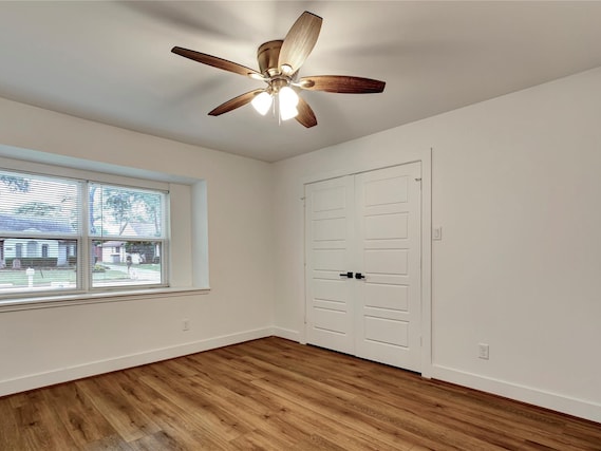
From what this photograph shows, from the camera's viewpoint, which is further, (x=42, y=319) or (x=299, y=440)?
(x=42, y=319)

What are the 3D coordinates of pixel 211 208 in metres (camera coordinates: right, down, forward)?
(-1.14, -0.22, 4.34)

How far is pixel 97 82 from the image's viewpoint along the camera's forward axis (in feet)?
8.35

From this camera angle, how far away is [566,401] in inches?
102

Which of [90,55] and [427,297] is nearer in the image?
[90,55]

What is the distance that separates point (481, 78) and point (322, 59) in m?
1.25

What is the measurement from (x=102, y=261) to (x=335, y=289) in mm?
2721

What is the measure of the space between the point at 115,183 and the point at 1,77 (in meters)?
1.56

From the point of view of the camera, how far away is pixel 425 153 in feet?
11.2

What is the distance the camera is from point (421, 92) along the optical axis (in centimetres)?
284

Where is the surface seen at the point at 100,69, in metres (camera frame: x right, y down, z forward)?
(-1.41, -1.10, 2.35)

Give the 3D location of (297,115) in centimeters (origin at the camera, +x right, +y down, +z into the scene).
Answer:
(-2, -77, 241)

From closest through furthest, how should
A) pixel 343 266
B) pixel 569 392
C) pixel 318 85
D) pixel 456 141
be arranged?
pixel 318 85 < pixel 569 392 < pixel 456 141 < pixel 343 266

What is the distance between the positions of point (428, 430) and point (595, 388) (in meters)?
1.24

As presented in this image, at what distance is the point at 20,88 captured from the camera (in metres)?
2.60

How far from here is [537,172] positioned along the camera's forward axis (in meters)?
2.78

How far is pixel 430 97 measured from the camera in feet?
9.66

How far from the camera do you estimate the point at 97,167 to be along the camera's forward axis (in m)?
3.53

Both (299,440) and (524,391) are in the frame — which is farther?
(524,391)

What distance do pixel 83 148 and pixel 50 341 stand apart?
1.84 m

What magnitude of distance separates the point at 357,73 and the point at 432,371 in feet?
8.96

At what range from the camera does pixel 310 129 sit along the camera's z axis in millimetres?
3634

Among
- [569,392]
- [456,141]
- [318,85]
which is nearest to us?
[318,85]
